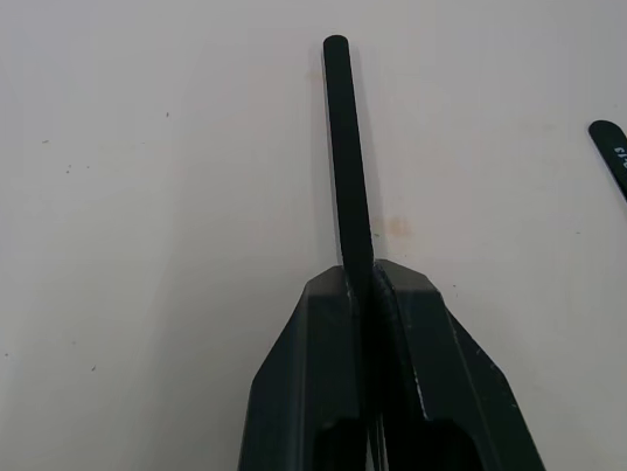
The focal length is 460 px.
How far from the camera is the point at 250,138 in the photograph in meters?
0.117

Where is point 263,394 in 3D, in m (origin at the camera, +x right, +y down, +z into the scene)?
(-0.007, 0.021, 0.062)

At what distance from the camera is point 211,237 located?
0.337ft

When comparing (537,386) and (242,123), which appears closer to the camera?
(537,386)

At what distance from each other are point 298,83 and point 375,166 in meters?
0.035

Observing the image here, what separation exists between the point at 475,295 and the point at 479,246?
0.012 metres

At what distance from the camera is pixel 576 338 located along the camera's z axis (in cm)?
9.1

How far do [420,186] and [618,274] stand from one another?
0.155 feet

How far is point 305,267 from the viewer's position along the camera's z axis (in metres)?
0.099

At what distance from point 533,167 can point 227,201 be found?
76 millimetres

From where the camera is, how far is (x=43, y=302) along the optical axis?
9.5 centimetres

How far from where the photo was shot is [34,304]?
0.312 feet

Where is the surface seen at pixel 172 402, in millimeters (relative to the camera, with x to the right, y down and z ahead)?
(-26, 31, 84)

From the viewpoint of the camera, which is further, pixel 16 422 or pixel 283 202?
pixel 283 202

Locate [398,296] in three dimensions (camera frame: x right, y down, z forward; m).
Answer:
(0.014, 0.010, 0.075)

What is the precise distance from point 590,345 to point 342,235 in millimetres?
55

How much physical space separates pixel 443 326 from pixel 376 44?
0.319 feet

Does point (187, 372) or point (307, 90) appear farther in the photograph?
point (307, 90)

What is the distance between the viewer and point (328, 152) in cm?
11.5

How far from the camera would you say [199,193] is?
0.358ft

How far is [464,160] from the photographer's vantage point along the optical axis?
0.374ft
